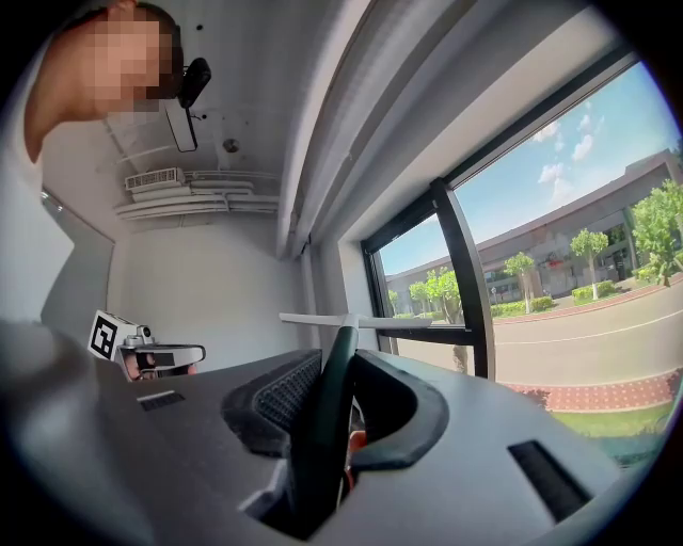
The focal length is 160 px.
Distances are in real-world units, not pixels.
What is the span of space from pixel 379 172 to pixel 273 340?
2.305 meters

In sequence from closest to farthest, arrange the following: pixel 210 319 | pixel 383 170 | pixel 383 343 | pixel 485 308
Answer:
pixel 485 308 → pixel 383 170 → pixel 383 343 → pixel 210 319

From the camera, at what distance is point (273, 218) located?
8.274 ft

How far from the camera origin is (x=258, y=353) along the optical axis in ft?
6.422

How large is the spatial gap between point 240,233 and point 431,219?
2.516 metres

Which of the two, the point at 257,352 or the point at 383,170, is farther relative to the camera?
the point at 257,352

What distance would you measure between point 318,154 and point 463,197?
901 mm

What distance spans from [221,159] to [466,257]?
9.480 ft

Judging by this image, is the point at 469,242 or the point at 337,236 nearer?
the point at 469,242

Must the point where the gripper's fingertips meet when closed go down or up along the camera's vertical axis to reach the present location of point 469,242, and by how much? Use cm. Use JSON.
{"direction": "up", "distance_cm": 20.3}

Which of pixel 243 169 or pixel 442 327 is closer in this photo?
pixel 442 327

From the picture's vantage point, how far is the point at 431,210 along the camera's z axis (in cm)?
90.3

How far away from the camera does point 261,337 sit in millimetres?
2031

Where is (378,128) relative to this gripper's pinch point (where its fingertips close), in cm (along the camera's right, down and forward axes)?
(23.6, -83.9, 59.9)

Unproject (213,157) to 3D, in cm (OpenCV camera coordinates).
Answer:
(-170.7, -157.3, 163.2)

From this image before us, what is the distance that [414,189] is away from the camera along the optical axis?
89.3cm

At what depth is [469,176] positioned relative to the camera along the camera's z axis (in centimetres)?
69.0

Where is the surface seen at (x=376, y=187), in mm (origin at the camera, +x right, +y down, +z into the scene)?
(254, -541, 963)

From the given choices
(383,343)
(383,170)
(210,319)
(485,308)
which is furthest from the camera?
(210,319)

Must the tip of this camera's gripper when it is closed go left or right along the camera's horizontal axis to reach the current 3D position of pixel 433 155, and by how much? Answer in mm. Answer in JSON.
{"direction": "right", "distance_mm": 481}

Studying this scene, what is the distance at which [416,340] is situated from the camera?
107.8cm

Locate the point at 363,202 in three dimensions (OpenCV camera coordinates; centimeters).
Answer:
(19.3, -50.0, 111.8)

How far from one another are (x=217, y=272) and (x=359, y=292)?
2001 mm

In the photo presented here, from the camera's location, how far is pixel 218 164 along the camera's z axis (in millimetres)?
1752

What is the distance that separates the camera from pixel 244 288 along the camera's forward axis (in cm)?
211.0

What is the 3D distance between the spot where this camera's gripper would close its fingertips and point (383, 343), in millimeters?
1573

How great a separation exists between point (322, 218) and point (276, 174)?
4.456 ft
